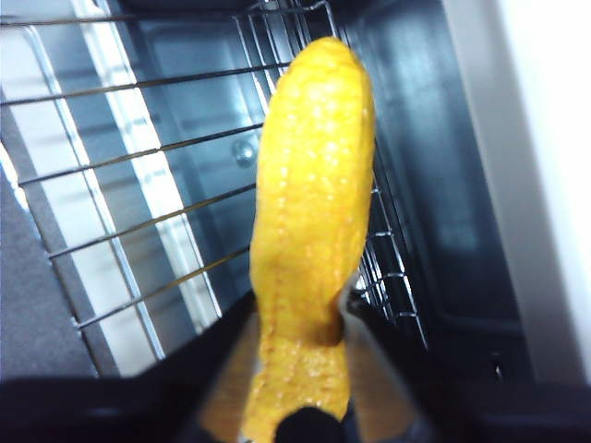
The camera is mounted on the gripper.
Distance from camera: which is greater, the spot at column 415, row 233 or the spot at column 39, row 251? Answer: It would be the spot at column 415, row 233.
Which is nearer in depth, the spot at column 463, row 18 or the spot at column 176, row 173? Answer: I'd say the spot at column 463, row 18.
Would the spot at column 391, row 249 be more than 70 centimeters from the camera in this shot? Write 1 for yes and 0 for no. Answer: 0
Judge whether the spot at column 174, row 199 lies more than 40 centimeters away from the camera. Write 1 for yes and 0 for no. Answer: 0
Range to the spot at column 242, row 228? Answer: Roughly 25.5 centimeters.
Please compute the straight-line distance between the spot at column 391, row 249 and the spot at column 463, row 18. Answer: It's about 23.0 centimeters.
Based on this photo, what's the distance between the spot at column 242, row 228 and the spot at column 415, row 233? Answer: Approximately 11.4 centimeters.
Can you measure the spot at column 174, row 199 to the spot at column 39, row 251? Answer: The distance is about 6.7 centimeters.
